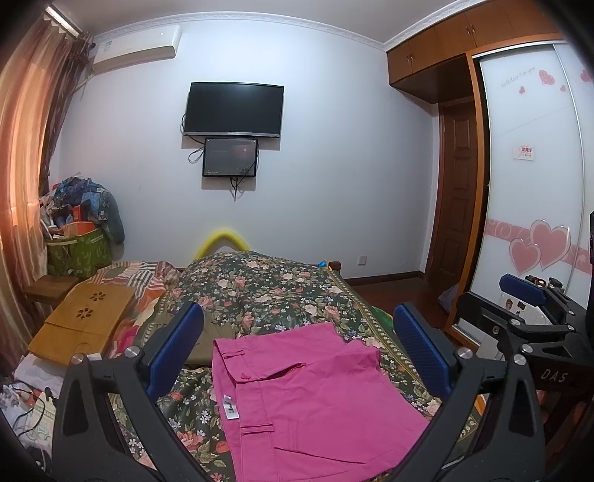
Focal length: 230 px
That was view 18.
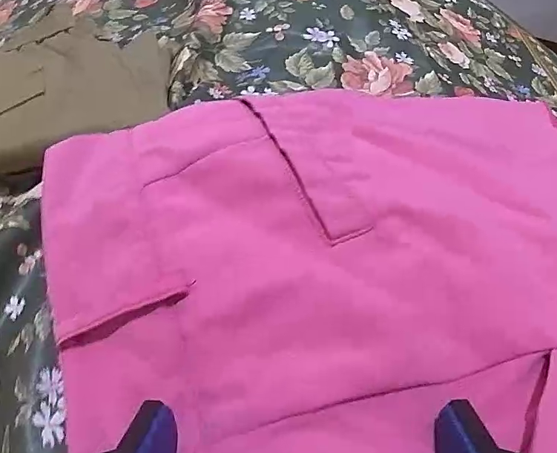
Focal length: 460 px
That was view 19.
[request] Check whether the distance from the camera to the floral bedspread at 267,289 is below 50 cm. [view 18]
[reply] no
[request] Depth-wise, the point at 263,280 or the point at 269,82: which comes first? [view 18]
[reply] the point at 263,280
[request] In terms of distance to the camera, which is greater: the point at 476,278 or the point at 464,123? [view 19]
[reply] the point at 464,123
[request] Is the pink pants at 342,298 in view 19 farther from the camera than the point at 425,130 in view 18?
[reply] no
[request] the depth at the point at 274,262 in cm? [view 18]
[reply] roughly 106 cm
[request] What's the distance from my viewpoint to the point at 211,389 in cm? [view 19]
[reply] roughly 11 cm
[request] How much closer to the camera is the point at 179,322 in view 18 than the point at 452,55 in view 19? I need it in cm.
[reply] 29 cm
